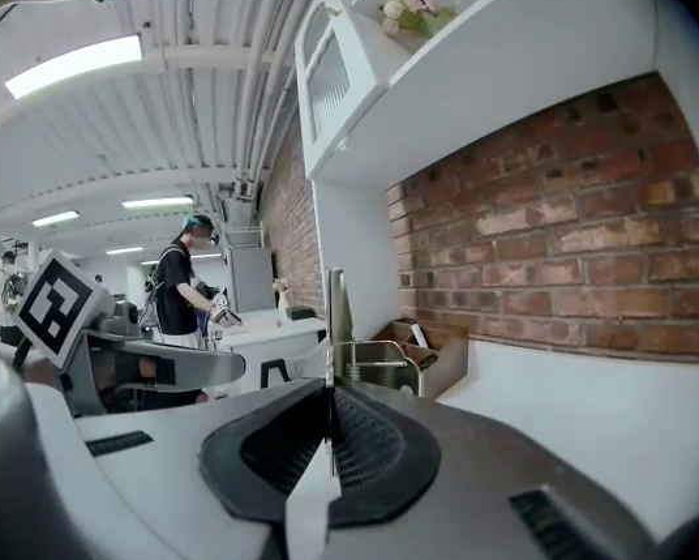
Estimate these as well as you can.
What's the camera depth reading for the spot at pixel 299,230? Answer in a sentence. The estimated depth of the spot at pixel 299,230 from the camera is 1.55 meters.
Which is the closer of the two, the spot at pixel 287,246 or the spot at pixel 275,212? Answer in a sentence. Between the spot at pixel 287,246 and the spot at pixel 275,212, the one more in the foreground is the spot at pixel 287,246.
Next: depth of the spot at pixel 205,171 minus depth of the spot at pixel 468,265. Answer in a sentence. Taking the spot at pixel 468,265 as the reference, the spot at pixel 205,171 is farther away by 1.93 meters.
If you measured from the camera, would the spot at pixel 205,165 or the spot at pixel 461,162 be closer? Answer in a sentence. When the spot at pixel 205,165 and the spot at pixel 461,162 are compared by distance to the camera, the closer is the spot at pixel 461,162.
